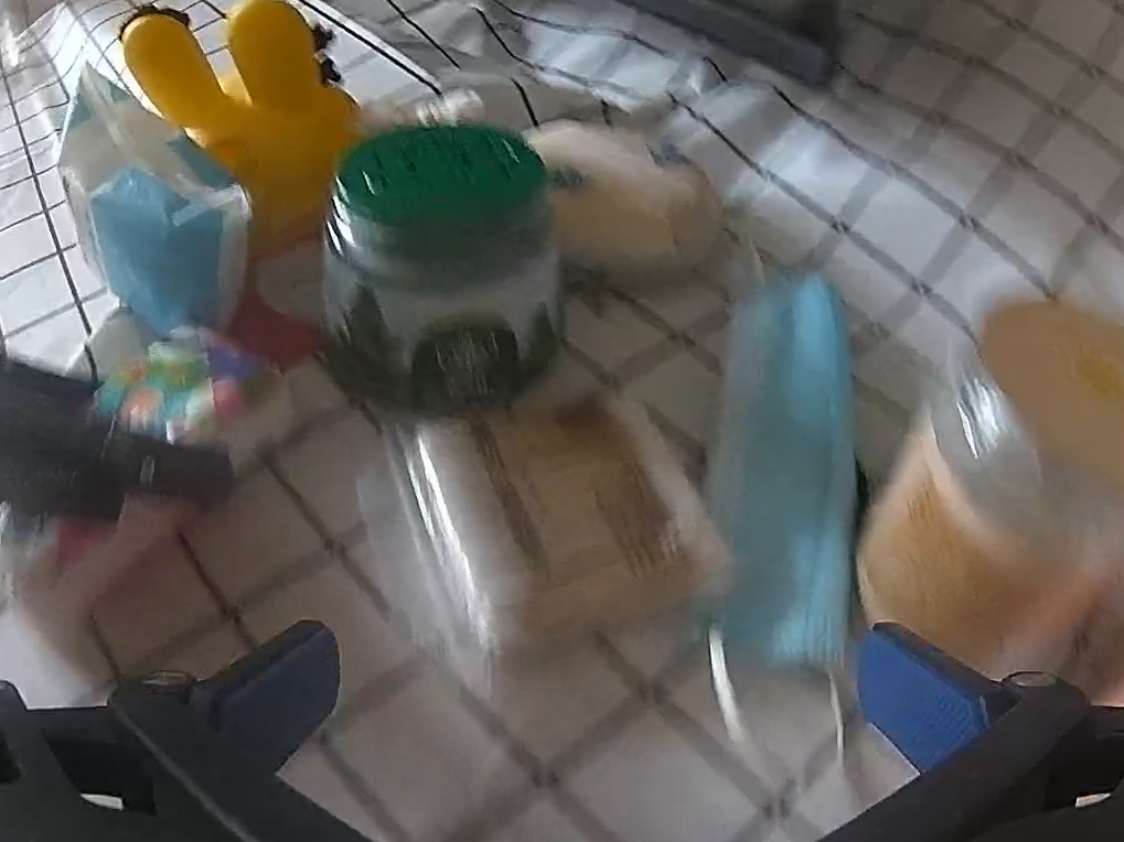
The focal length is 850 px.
Question: Starting from the centre of the picture, which direction leads toward the yellow rabbit-eared soft toy, left or right?
a. left b. right
Answer: a.

Question: If the green-lidded jar is tapped gently on its right side as the camera sees it, so it shifts a bit, are the yellow rabbit-eared soft toy and the green-lidded jar further apart or closer together afterwards?
a. further apart b. closer together
Answer: b.

Question: Ranked by vertical place in the image, with rank 1 nearest the top edge, which of the green-lidded jar or the yellow rabbit-eared soft toy has the higher-numbered rank?
a. the green-lidded jar b. the yellow rabbit-eared soft toy
Answer: a.

